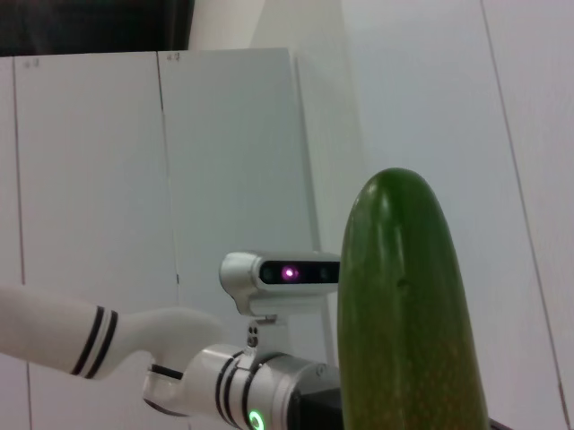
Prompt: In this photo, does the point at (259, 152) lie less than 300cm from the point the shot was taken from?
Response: Yes

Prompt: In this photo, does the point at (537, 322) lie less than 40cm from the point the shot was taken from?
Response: No

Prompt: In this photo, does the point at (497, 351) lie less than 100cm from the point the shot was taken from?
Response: Yes

